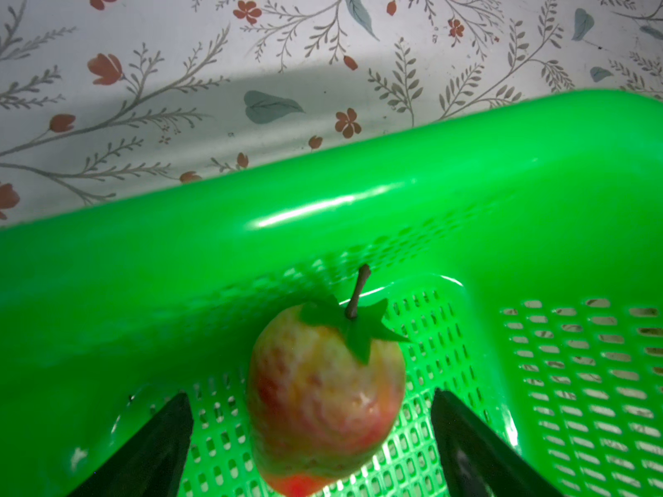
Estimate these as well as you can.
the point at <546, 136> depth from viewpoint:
2.8 in.
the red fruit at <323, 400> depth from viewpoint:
3.4 in.
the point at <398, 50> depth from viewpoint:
7.1 in.
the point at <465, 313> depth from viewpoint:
6.6 in.
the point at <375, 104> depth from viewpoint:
6.8 in.
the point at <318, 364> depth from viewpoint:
3.4 in.
